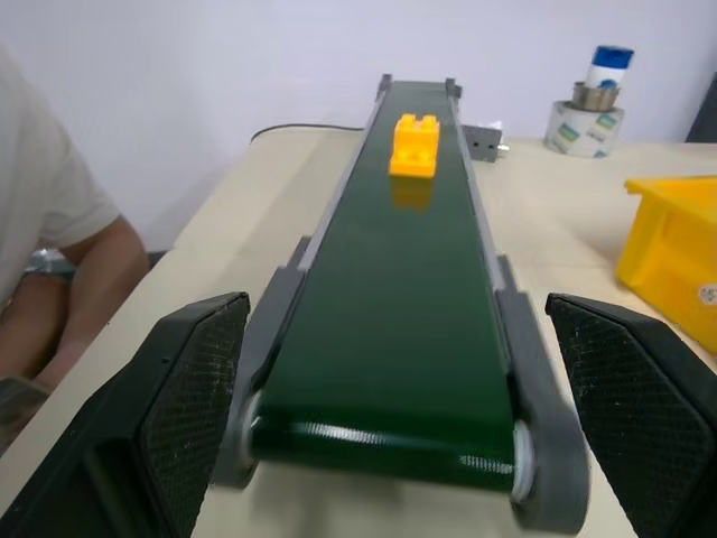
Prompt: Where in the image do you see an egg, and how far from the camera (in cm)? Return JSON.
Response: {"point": null, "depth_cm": null}

Prompt: Estimate the camera's range to the surface at <471, 246>. I need it in cm. Return JSON.
Response: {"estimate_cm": 21}

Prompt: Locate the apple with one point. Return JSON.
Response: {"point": null}

Prompt: Can you see the block? Return JSON.
Response: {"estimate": true}

